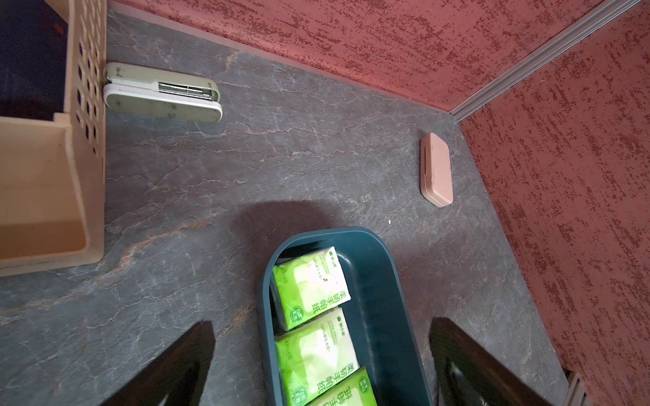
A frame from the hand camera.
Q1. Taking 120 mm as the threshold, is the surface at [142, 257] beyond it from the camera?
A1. yes

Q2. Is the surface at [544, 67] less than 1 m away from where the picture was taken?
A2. yes

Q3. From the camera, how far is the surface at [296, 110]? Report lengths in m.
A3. 0.370 m

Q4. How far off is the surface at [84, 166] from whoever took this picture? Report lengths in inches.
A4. 6.0 in

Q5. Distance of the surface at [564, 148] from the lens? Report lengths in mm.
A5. 579 mm

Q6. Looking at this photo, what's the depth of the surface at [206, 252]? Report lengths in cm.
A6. 23.5 cm

